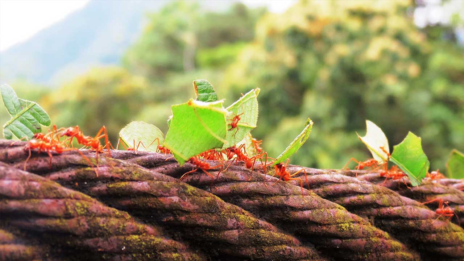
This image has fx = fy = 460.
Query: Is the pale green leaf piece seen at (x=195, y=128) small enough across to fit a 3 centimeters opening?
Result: Yes.
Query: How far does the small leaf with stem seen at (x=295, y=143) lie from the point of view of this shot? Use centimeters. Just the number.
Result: 9.7
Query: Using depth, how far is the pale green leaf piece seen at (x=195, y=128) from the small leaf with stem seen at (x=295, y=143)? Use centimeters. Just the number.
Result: 2.3
